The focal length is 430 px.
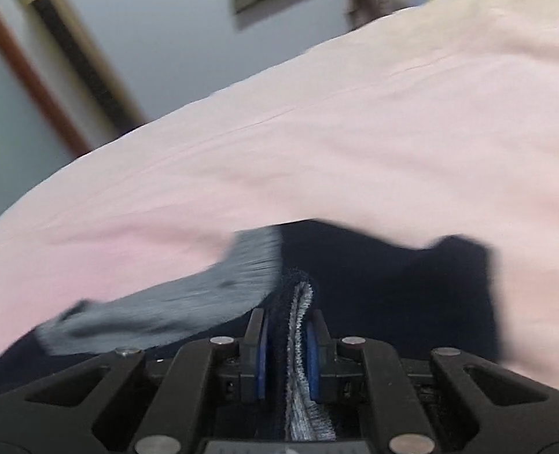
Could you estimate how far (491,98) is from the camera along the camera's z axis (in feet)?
0.993

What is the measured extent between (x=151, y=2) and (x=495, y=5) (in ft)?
3.833

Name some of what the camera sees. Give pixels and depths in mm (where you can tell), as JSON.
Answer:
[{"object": "vest", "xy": [407, 288], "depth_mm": 195}, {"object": "grey collar band", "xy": [198, 294]}]

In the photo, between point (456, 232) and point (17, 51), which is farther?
point (17, 51)

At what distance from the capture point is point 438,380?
82 mm

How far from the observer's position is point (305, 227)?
0.884 ft

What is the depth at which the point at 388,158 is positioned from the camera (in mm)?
310

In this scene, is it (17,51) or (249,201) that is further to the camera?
(17,51)

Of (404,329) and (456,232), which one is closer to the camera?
(404,329)

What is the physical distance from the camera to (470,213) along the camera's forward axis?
235 mm

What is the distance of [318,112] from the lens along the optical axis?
1.372 ft

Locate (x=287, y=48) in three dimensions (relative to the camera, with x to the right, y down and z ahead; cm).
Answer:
(2.6, -59.9, 136.6)

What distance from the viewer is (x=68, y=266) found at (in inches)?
16.95

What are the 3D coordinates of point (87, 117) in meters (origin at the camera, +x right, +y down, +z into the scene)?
(-0.732, -0.413, 1.496)

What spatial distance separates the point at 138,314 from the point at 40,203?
472 millimetres

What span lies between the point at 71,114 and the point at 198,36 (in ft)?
1.926

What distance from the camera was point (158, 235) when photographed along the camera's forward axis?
379 mm

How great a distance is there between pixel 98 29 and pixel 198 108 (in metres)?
0.971
